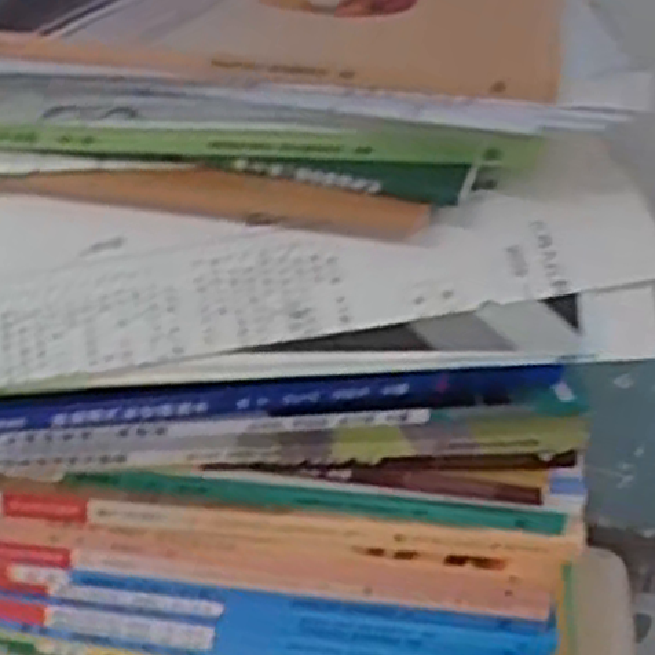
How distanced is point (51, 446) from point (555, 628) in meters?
0.235

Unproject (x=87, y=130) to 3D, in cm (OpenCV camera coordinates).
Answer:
(-8.1, -6.7, 35.7)

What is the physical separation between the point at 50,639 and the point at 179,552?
0.106m

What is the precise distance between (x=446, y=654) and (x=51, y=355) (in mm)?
252

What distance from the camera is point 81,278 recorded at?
1.149 feet

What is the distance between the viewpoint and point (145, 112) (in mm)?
350

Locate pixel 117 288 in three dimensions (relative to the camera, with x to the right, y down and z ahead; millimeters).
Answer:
(-69, -13, 348)

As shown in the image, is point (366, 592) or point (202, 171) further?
point (366, 592)

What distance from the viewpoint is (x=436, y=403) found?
0.408 meters

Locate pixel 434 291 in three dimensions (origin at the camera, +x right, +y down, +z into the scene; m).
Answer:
(0.034, -0.012, 0.345)

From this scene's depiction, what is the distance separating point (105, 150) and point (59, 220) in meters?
0.029

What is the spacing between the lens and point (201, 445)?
40.3 cm

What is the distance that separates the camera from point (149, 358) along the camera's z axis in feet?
1.113

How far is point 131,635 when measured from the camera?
1.694ft

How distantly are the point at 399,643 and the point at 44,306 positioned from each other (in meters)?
0.245

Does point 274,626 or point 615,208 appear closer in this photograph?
point 615,208

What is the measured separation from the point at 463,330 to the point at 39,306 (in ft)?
0.452

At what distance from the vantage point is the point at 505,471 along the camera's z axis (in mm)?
431

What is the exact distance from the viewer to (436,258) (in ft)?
1.143

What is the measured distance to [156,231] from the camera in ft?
1.172

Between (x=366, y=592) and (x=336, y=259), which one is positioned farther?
(x=366, y=592)
